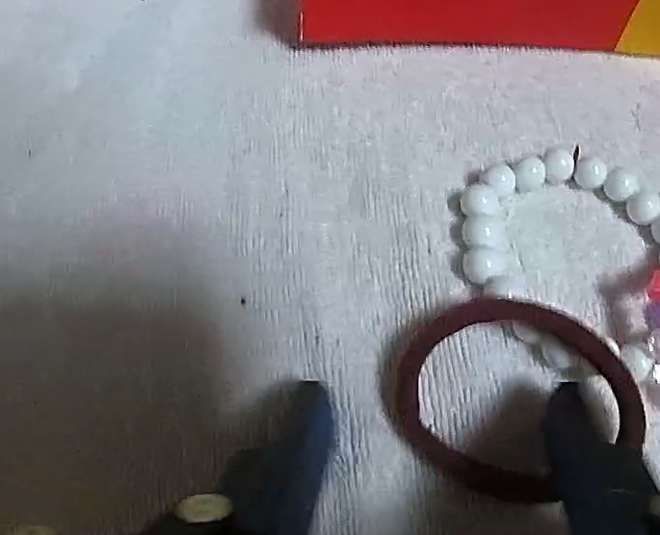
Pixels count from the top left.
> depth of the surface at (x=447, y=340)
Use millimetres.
133
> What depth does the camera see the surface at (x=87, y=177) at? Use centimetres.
16.1
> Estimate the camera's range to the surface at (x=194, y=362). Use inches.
5.2
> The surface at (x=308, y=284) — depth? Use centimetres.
14.2
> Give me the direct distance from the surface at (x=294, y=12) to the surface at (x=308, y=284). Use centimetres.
11.6
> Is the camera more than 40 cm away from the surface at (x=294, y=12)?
No.
